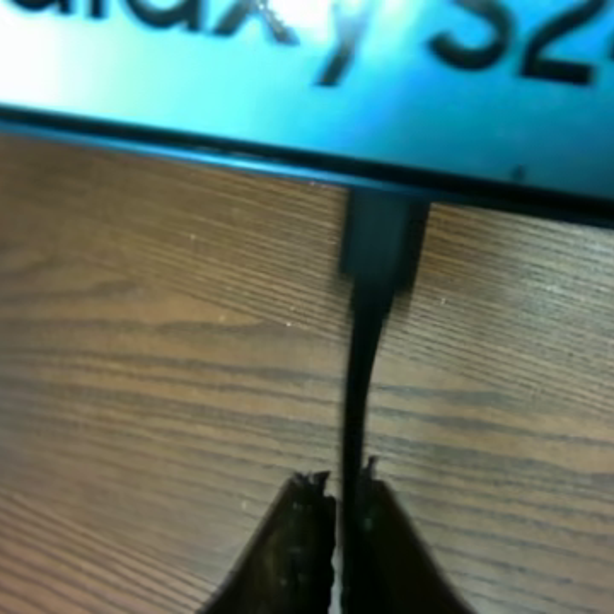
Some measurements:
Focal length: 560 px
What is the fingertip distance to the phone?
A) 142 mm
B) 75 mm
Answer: B
